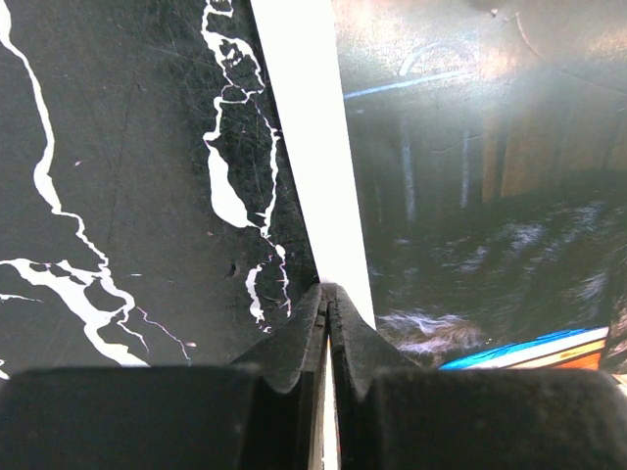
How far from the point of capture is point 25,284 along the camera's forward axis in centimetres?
12.8

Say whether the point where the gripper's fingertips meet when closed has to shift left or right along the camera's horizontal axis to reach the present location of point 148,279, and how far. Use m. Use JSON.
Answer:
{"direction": "left", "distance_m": 0.056}

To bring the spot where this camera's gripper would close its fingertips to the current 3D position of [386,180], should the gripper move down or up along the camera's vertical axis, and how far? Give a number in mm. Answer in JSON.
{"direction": "up", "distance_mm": 35}

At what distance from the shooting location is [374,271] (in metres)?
0.14

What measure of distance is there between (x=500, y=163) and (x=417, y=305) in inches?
2.43

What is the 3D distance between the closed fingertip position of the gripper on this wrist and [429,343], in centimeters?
5.7

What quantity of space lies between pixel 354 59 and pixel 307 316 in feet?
0.21

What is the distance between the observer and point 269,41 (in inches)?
3.76

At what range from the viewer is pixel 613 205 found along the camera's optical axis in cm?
14.0

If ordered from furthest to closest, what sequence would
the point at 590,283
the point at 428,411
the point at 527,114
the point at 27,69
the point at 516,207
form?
the point at 590,283, the point at 516,207, the point at 527,114, the point at 27,69, the point at 428,411

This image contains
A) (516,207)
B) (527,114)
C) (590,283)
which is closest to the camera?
(527,114)

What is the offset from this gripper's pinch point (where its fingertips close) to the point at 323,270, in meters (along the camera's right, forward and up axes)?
(-0.002, -0.008, 0.007)

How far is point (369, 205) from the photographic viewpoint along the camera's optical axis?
0.416ft

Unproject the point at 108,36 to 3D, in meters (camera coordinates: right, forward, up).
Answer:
(-0.043, 0.091, 0.042)

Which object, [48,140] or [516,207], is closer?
[48,140]

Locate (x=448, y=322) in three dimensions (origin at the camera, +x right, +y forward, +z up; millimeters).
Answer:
(54, 168, -35)

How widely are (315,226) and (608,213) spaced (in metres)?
0.10

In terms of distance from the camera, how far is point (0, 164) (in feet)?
0.34

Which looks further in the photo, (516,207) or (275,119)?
(516,207)

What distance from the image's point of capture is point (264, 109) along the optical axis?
105 mm

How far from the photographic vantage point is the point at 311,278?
0.14m

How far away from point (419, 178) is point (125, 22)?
8.3 centimetres

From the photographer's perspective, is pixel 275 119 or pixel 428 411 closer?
pixel 428 411

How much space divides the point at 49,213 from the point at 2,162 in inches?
0.65

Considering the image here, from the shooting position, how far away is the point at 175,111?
0.10 m

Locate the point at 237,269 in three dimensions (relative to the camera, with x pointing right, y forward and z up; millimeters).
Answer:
(-24, 136, -11)

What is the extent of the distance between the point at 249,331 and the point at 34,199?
0.259ft
